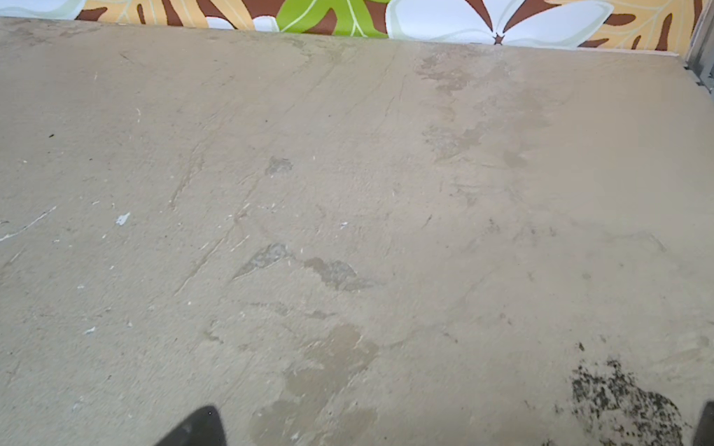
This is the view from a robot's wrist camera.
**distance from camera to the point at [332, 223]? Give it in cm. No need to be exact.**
28cm.

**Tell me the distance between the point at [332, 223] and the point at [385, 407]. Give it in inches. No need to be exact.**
4in.

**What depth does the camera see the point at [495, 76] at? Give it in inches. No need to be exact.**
15in.

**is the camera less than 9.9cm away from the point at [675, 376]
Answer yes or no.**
No.

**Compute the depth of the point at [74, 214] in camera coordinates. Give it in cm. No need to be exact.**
30cm.

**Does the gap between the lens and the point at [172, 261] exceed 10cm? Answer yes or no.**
Yes.

